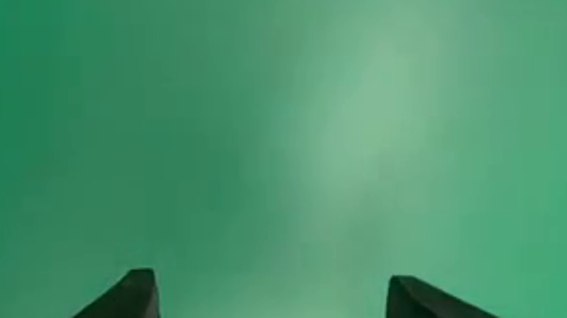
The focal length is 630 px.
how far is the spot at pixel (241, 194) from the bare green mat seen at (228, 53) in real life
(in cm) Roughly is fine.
5
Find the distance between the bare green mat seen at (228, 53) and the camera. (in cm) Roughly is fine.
23
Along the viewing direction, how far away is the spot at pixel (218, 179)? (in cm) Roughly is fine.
23
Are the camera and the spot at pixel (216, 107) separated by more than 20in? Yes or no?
no
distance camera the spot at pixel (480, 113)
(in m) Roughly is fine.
0.24
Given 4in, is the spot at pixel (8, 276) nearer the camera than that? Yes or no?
no
